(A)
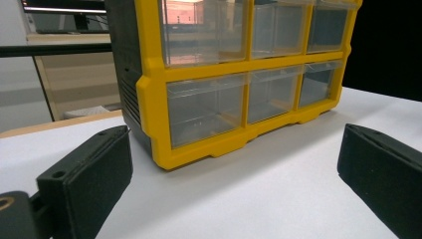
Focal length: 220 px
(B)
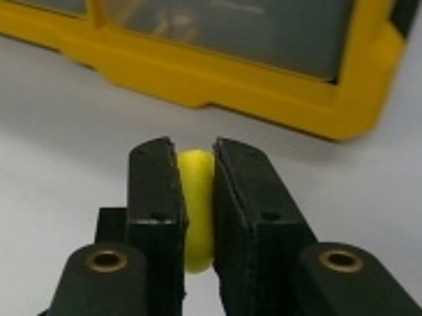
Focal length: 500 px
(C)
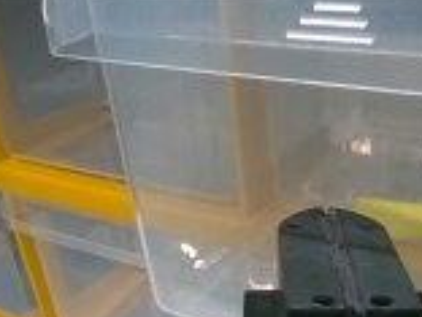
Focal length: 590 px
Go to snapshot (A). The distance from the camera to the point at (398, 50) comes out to 34.4 in.
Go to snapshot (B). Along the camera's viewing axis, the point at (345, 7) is 7.3 in out.
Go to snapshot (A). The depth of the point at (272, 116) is 13.9 in.
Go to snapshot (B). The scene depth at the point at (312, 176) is 8.3 in.
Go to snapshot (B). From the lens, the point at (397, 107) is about 9.4 in away.
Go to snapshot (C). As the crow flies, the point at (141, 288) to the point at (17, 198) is 2.5 in.
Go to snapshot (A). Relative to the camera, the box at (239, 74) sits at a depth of 10.7 in.
